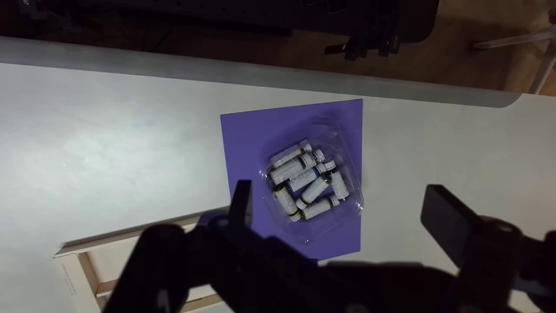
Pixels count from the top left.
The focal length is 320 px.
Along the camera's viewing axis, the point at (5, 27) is 1047 mm out.
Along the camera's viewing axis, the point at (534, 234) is 827 mm out.
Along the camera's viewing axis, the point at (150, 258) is 95 mm out.
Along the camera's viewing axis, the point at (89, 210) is 521 mm out.
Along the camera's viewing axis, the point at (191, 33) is 1189 mm out.
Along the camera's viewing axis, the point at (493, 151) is 703 mm out.
